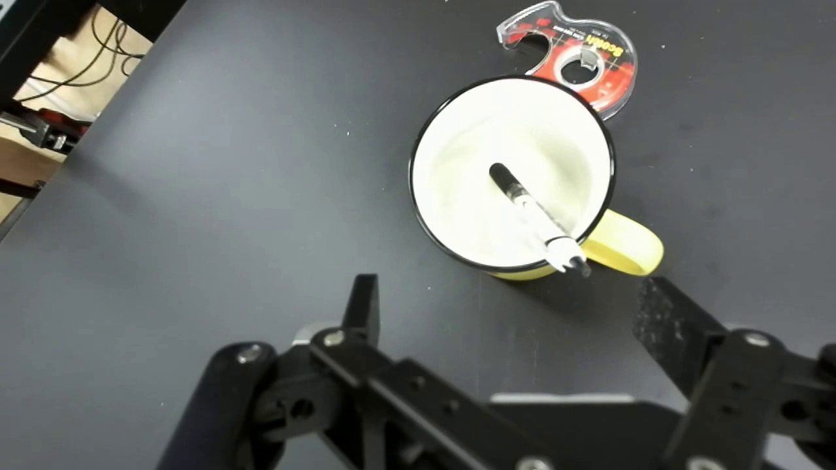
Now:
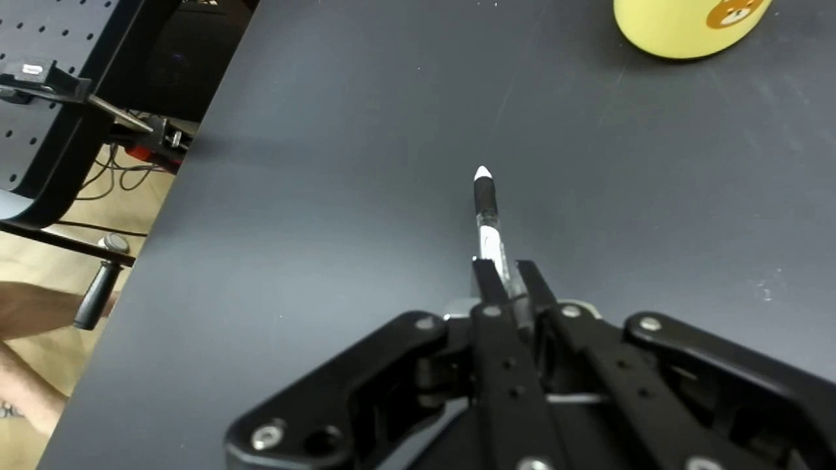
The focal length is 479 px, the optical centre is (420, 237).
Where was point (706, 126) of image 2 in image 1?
[454, 343]
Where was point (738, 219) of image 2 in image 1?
hidden
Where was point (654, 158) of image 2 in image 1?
[401, 353]
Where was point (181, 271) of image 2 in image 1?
[26, 276]
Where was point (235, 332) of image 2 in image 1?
[47, 352]
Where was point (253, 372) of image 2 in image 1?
[49, 393]
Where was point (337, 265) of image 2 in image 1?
[138, 330]
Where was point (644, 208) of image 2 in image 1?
hidden
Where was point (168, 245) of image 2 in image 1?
[24, 247]
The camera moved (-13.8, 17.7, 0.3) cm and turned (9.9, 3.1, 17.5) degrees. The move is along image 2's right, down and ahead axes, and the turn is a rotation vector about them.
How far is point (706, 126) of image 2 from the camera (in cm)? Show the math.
In image 1: (454, 343)
Lens distortion: small
With the camera's turn undone = (454, 343) rotated by (-9.9, -3.1, -17.5) degrees = (474, 420)
Disparity in y = 420 - 126 = 294 px
Pixels from centre = 420 - 237 = 183 px
Depth = (focal length * move down - pixels from centre * move ahead) / disparity = (479 * 17.7 - 183 * 0.3) / 294 = (8478.3 - 54.9) / 294 = 8423.4 / 294 = 28.7 cm
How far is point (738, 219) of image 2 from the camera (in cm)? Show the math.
In image 1: hidden, so can't triangulate
Depth: about 26.6 cm
